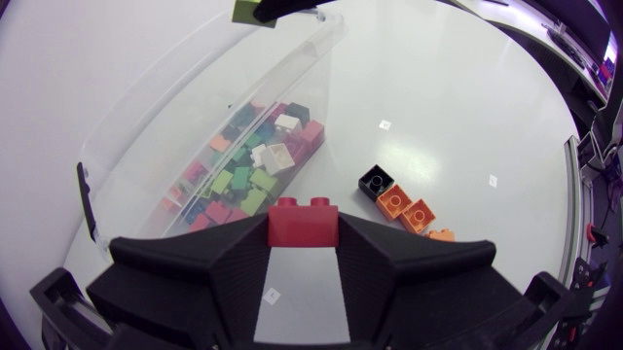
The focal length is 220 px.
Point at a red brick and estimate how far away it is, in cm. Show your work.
Pixel: (302, 220)
Edge pixels: (303, 205), (303, 247)
Size in pixels = 247 - 205 = 42 px
Physical size ≈ 1.9 cm
Depth = focal length * physical size / size in pixels = 220 * 1.9 / 42 = 10.0 cm
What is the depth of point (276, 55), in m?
0.27
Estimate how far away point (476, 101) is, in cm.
31.1
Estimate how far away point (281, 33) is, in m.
0.23
